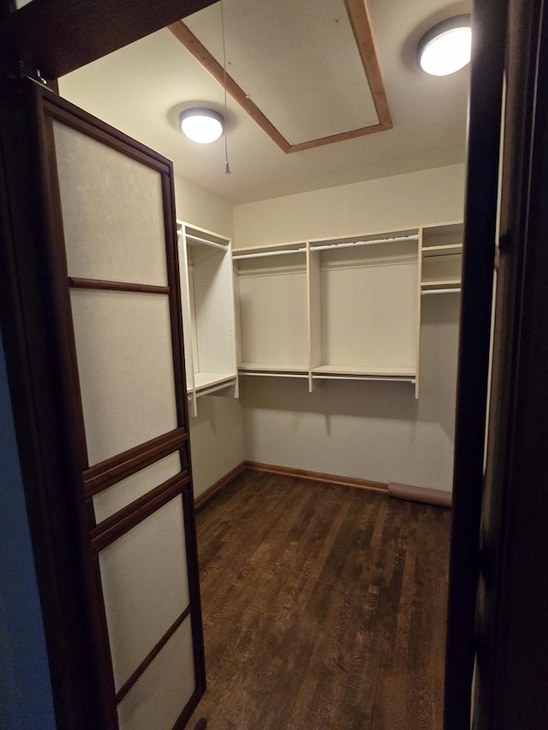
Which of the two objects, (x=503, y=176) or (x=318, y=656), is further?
(x=318, y=656)

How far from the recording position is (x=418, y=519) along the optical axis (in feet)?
8.84

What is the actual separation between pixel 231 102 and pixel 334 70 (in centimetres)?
53

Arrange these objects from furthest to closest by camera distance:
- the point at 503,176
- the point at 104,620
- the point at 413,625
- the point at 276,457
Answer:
the point at 276,457 > the point at 413,625 > the point at 104,620 > the point at 503,176

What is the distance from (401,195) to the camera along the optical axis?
2.74 meters

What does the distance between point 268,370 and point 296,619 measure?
1.86 m

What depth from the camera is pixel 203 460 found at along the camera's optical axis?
3018mm

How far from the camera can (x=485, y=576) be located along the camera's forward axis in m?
0.45

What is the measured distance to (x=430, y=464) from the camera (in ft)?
9.62

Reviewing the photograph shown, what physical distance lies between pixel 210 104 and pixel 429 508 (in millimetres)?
3247

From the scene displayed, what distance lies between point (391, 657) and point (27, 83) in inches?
98.7

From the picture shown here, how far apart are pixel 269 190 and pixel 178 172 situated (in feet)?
2.69

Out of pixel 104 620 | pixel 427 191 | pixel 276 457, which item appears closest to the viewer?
pixel 104 620

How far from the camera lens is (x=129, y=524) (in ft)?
3.51

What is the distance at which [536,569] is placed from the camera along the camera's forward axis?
367 millimetres

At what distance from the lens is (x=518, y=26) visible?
1.14 feet

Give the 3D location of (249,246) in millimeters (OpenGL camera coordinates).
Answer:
(-244, 1188, -3324)

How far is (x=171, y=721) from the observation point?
4.21ft

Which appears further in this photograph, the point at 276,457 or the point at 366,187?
the point at 276,457

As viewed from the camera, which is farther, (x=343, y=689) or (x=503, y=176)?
(x=343, y=689)

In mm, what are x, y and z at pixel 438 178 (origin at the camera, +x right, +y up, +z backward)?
(1295, 1466, -2617)

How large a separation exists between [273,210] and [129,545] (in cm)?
299

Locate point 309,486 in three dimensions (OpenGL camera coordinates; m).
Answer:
(0.35, -1.19, -3.27)
